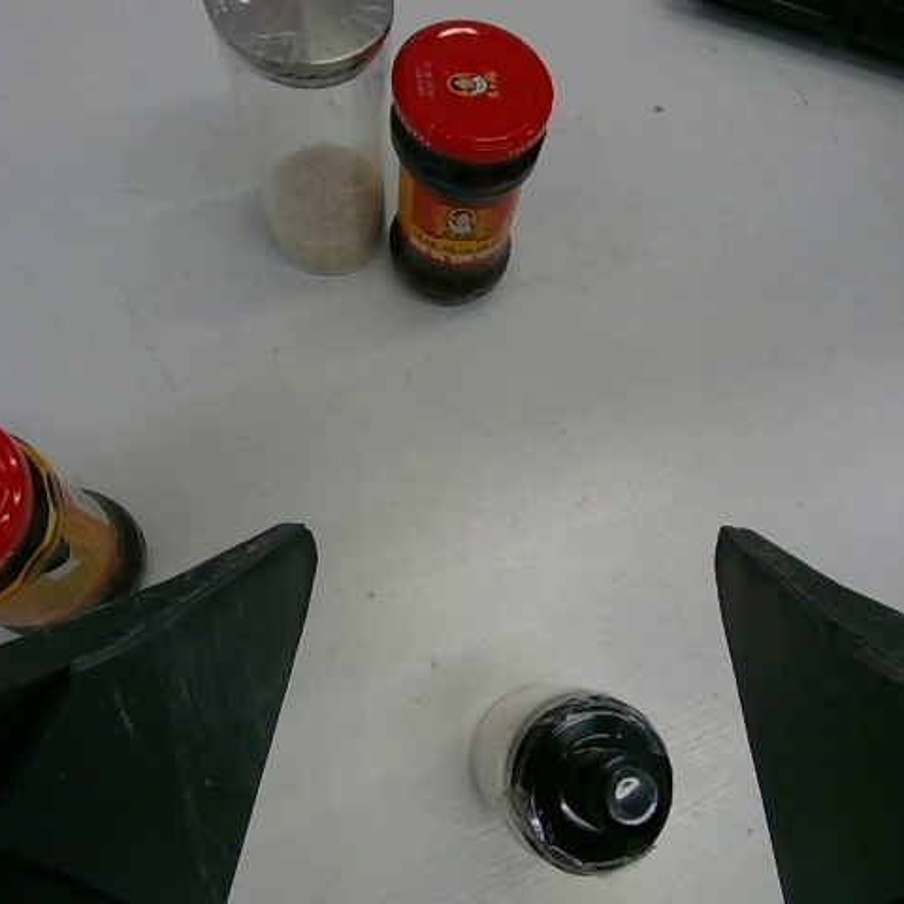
(1) Sighting down the gripper, is the red-capped bottle at pixel column 469, row 85 within 0.01 metres of that line? Yes or no?
Solution: No.
(2) How far laterally do the gripper fingers have to travel to be aligned with the grey lid in m? No need to be exact.
Solution: 0.08 metres left.
(3) By how much should the gripper move forward to bring its tips level with the grey lid in m? No need to be exact.
Solution: Approximately 0.21 metres.
(4) What forward advance puts the fingertips level with the red-capped bottle at pixel column 469, row 85 in m? No need to be exact.
Solution: Approximately 0.22 metres.
